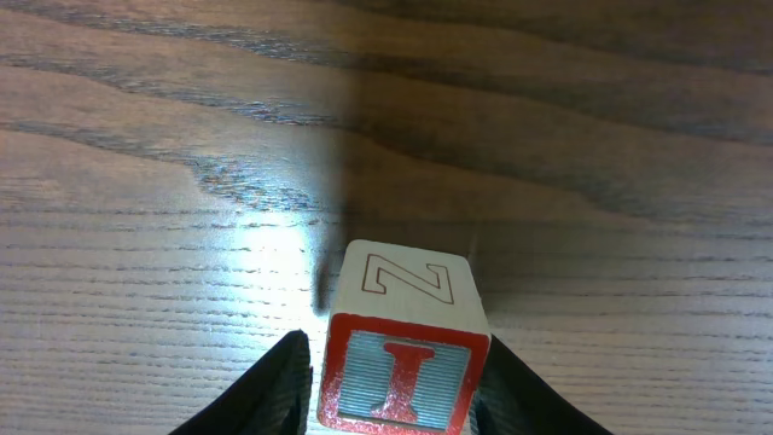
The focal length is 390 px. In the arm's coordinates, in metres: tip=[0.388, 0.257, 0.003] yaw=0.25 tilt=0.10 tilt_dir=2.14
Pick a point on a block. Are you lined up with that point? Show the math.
Block: at (408, 336)
Spot straight below the gripper: (382, 359)
Gap right in the image ≈ 0.006 m
Gap up in the image ≈ 0.018 m
Image right, in the arm's axes = (cos(yaw), sin(yaw)) = (cos(0.25), sin(0.25)) = (0.969, 0.247)
Image up, in the arm's axes = (-sin(yaw), cos(yaw)) = (-0.247, 0.969)
Move = gap right × image right + gap up × image up = 0.006 × (0.969, 0.247) + 0.018 × (-0.247, 0.969) = (0.001, 0.019) m
Goal = tip + move = (0.388, 0.257) + (0.001, 0.019) = (0.389, 0.276) m
Distance to move = √(0.001² + 0.019²) = 0.019 m
Lined up (within 0.02 m)? 0.019 < 0.02, so yes
